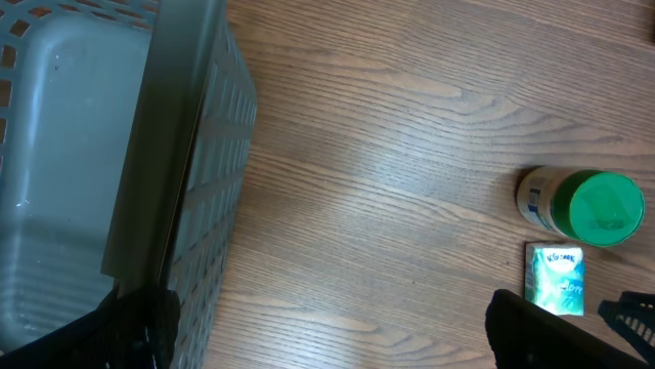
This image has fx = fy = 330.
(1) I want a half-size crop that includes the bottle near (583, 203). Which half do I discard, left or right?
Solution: left
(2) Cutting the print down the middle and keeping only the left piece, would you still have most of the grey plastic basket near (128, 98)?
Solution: yes
